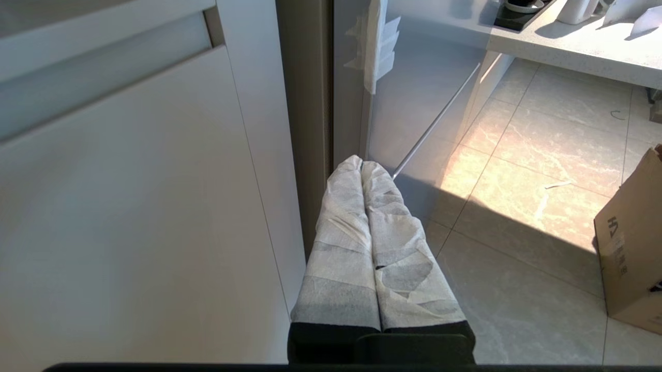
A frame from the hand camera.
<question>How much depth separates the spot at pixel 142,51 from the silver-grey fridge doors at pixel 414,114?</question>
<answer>26.0 cm.</answer>
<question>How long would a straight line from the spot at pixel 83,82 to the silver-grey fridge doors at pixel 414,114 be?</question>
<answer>40.0 cm.</answer>
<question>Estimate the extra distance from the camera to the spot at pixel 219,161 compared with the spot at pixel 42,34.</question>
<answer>14.2 cm.</answer>
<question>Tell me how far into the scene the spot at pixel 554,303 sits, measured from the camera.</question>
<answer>116.5 cm.</answer>
